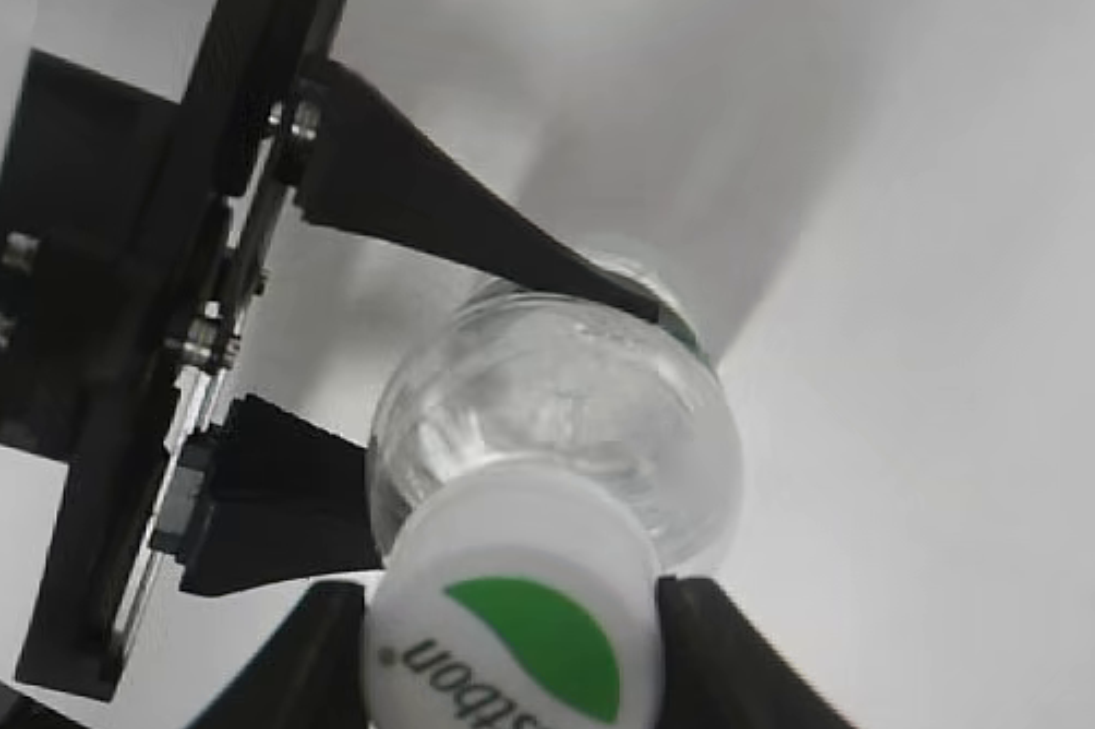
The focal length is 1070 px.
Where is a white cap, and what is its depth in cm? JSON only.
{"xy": [511, 662], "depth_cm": 10.6}
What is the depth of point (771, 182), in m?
0.25
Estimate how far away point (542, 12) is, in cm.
24.8
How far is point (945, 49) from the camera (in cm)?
24.0
